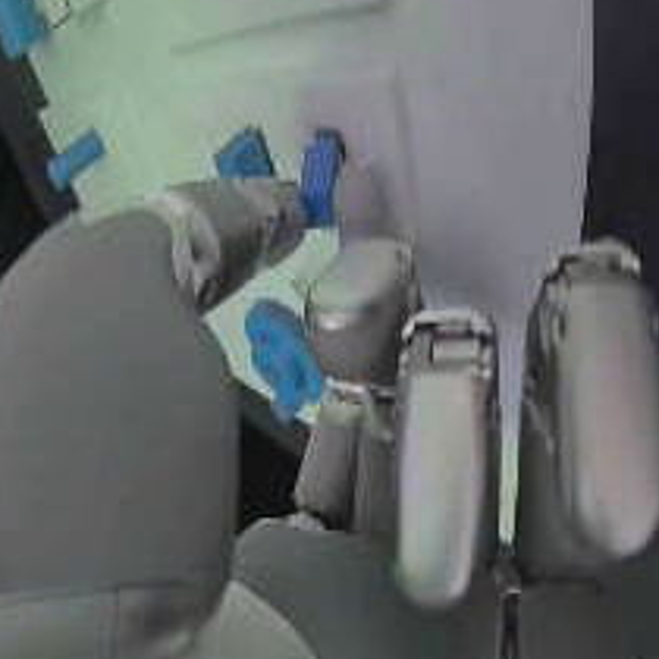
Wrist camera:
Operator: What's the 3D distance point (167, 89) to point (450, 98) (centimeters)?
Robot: ~13 centimeters
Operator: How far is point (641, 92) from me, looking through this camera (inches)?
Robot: 3 inches.
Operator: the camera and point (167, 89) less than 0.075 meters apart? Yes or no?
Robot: no
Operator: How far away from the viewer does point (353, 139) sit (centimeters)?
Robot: I'd estimate 13 centimeters.
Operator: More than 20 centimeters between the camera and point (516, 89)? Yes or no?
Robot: no
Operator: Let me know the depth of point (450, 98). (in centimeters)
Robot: Maybe 11 centimeters.
